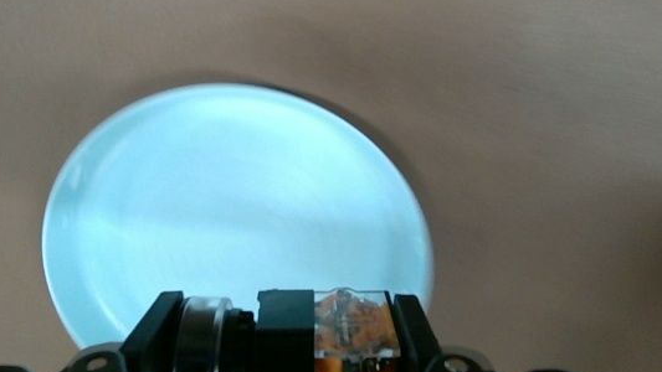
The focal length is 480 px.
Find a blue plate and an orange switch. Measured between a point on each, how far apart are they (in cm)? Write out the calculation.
Blue plate: pixel (227, 203), depth ≈ 23.1 cm
Orange switch: pixel (332, 354), depth ≈ 12.4 cm
Offset across the image ≈ 5.4 cm
Depth offset = 23.1 - 12.4 = 10.7 cm
Distance = √(offset across the image² + depth offset²) = √(5.4² + 10.7²) = 12.0 cm
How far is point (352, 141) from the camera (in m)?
0.213
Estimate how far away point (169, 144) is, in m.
0.221
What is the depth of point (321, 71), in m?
0.217
